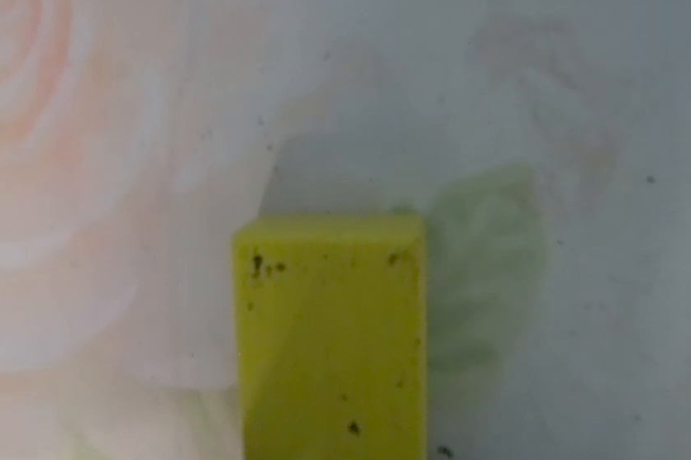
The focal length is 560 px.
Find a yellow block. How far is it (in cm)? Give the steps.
Pixel: (329, 276)
Opposite edges: (243, 437), (425, 435)
Apparent span = √((425 − 243)² + (437 − 435)²) = 182 px
True span ≈ 2.7 cm
Distance = focal length × true span ÷ apparent span = 560 × 2.7 ÷ 182 = 8.3 cm
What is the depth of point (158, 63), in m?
0.095
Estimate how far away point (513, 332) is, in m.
0.091
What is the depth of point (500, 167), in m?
0.088
